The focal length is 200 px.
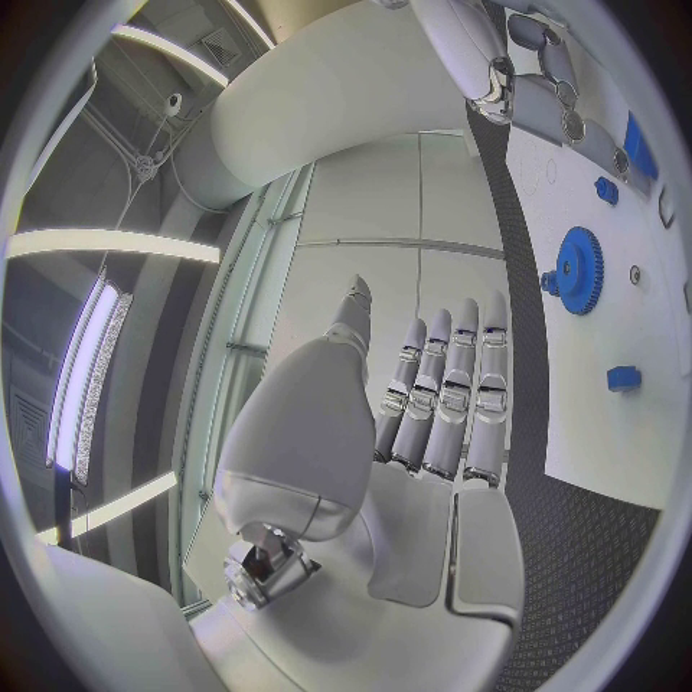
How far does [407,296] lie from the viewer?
0.925 meters

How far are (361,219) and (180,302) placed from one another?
1.561 meters

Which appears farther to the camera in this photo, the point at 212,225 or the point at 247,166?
the point at 212,225

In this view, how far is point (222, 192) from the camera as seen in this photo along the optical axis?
1.241m

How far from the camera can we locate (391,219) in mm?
1025

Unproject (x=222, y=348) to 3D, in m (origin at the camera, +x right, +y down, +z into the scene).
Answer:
(-1.204, -0.005, 1.614)

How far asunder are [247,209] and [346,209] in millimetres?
1059

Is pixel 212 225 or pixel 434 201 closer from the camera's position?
pixel 434 201

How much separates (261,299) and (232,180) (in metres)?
0.886

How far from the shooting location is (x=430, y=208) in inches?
37.92

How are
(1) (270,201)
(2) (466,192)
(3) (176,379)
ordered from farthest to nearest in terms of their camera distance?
(1) (270,201) → (3) (176,379) → (2) (466,192)

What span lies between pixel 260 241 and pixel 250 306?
58.9 cm

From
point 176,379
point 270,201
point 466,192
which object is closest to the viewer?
point 466,192

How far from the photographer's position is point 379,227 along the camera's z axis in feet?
3.411

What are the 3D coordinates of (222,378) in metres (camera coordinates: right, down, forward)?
(-1.226, 0.229, 1.635)

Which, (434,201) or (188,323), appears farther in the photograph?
(188,323)

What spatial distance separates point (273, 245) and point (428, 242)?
1538 mm

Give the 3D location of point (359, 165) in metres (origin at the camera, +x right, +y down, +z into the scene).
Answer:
(0.074, -1.075, 1.178)

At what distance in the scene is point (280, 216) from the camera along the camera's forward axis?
1870 millimetres

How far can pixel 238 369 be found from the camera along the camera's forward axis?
1625mm

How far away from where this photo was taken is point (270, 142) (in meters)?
0.961

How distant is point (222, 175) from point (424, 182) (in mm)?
1485

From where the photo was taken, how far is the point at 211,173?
104.7 centimetres
